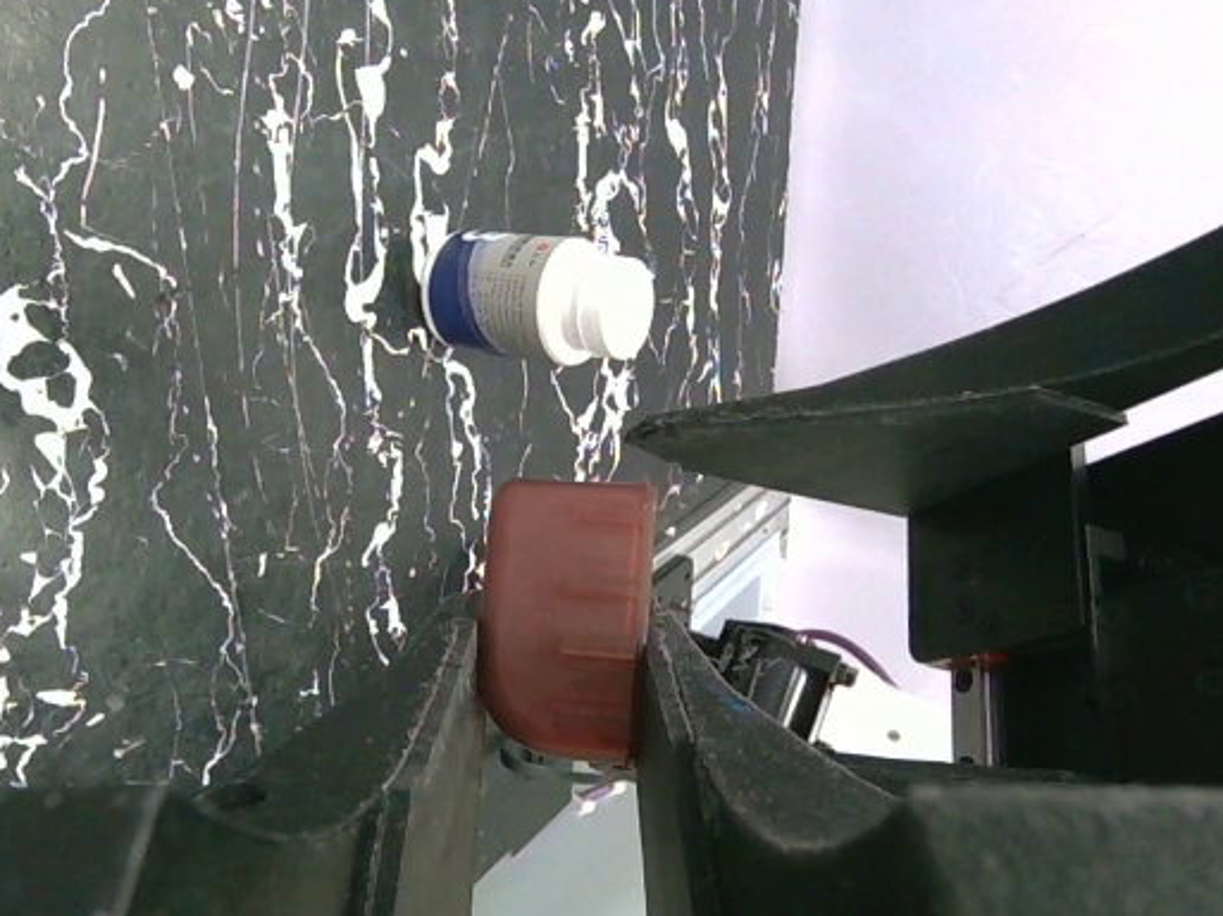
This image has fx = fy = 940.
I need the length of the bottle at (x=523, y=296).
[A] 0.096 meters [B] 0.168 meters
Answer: [A] 0.096 meters
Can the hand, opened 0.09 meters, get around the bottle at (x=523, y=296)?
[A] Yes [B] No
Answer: [A] Yes
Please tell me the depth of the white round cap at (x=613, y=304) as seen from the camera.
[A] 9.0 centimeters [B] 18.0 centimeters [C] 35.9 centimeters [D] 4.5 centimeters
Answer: [C] 35.9 centimeters
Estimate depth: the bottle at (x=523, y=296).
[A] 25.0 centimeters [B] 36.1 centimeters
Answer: [B] 36.1 centimeters
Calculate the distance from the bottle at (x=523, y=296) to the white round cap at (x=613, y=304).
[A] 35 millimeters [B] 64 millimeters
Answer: [A] 35 millimeters
